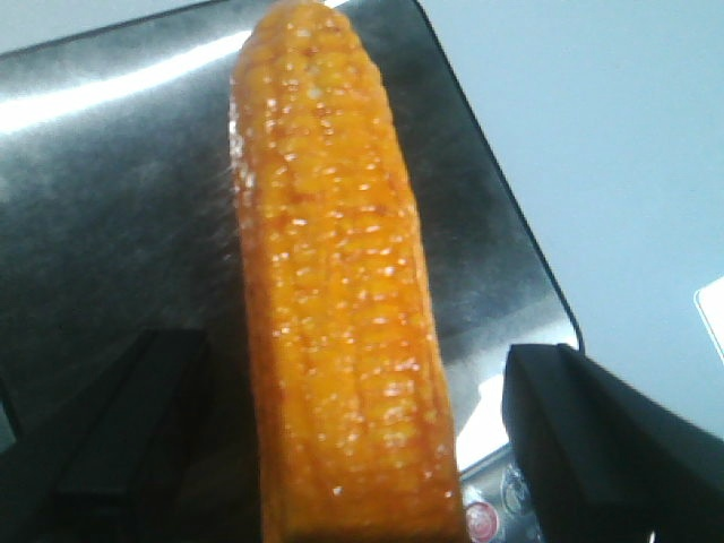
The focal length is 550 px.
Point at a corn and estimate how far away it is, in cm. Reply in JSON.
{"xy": [355, 421], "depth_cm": 9.1}
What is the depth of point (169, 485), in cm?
8.7
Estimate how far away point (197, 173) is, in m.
0.139
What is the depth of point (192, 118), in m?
0.142
